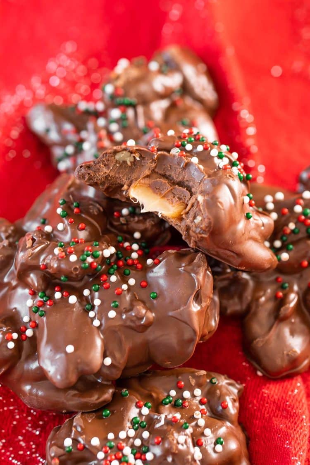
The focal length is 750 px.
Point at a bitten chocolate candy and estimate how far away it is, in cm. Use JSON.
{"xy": [190, 194], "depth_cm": 17.6}
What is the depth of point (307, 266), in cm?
20.0
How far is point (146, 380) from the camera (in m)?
0.190
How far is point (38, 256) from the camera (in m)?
0.181
